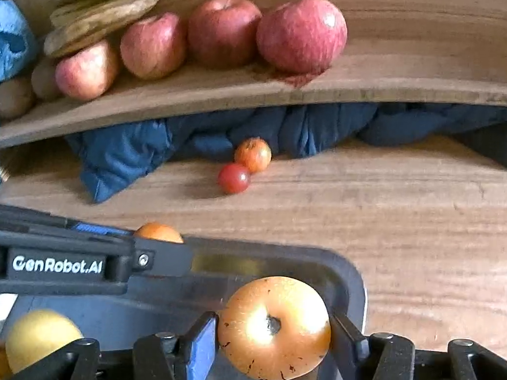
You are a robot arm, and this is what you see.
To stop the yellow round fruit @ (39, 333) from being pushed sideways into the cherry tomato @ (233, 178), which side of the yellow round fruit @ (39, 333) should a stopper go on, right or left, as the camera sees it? right
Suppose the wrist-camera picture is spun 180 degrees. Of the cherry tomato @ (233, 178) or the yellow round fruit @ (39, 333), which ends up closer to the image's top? the yellow round fruit
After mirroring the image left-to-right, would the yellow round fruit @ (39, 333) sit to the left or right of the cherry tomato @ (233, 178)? right
